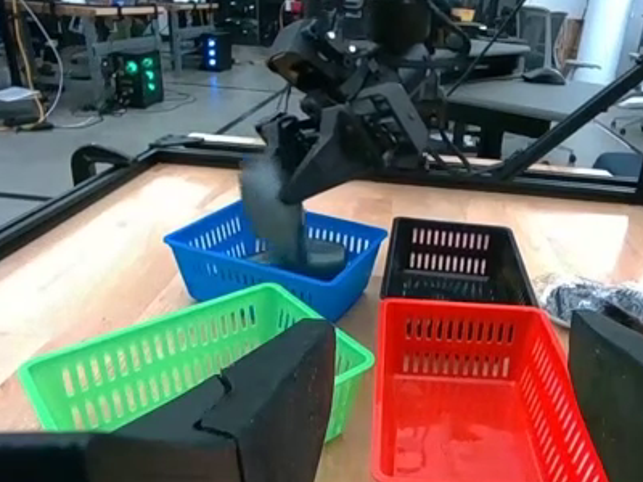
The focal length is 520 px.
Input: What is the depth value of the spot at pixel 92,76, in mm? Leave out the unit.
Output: 3673
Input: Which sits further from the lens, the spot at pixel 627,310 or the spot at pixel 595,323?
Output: spot at pixel 627,310
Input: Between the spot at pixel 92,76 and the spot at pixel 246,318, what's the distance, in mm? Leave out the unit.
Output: 3785
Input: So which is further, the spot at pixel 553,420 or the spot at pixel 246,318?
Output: spot at pixel 246,318
